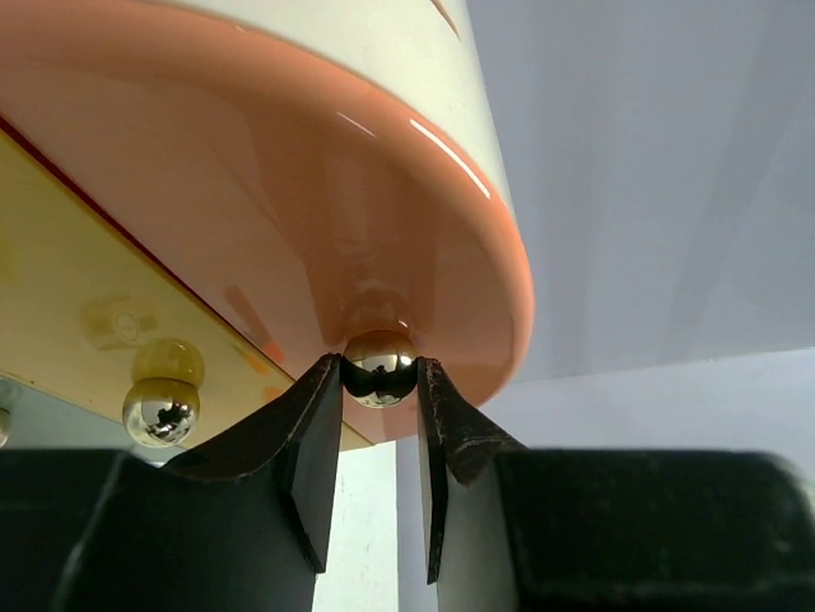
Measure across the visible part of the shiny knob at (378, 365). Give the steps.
Actual size ≈ 2.2 cm
Endpoints: (378, 332), (378, 407)
Apparent size = 407 - 332 = 75 px
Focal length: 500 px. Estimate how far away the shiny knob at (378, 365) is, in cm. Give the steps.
Distance from the camera = focal length * actual size / apparent size = 500 * 2.2 / 75 = 14.7 cm
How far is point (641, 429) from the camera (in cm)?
91.3
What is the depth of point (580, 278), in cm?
72.2
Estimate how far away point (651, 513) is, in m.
0.031
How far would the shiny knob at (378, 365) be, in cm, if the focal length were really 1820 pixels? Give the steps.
Distance from the camera = focal length * actual size / apparent size = 1820 * 2.2 / 75 = 53.4 cm
